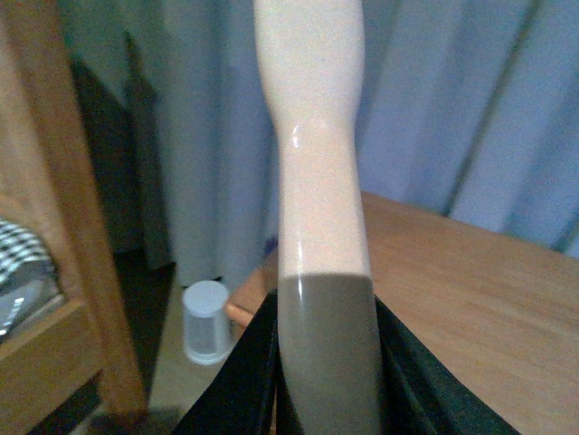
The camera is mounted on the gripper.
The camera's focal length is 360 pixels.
1. Please compute the straight-line distance between the beige brush handle at <316, 181> and the wooden nightstand at <469, 308>. (in m) Roughly is fine.
Roughly 0.44 m in a straight line.
2. Please verify whether the lens is less than 0.9 m from the wooden nightstand at <469, 308>. Answer yes or no.
yes
3. Which is the closer of the two, the beige brush handle at <316, 181> or the spot at <259, 384>?
Looks like the spot at <259, 384>.
4. What is the distance between the camera and the spot at <461, 230>, in m? Roughly is fine.
Estimated at 0.61 m.
5. what depth is the spot at <287, 121> at
(in m) Roughly is fine.
I'd say 0.10 m.
6. I'm trying to tell which is farther from the camera, the spot at <280, 367> or the spot at <313, 97>.
The more distant is the spot at <313, 97>.
